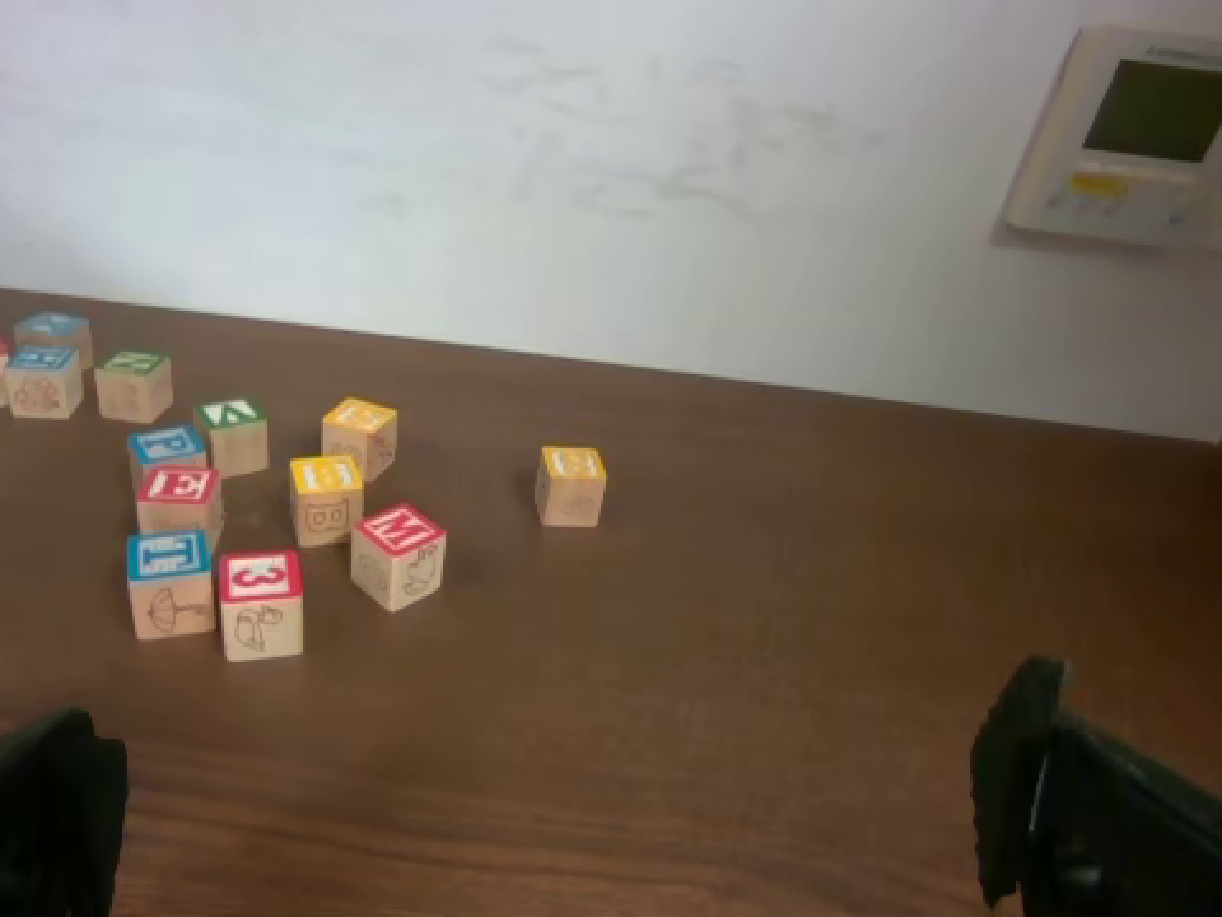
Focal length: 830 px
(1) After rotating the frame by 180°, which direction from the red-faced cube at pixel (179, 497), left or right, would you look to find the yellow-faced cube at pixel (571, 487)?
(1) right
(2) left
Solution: 2
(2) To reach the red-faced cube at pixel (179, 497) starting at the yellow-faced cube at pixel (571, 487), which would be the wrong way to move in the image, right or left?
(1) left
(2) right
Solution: 2
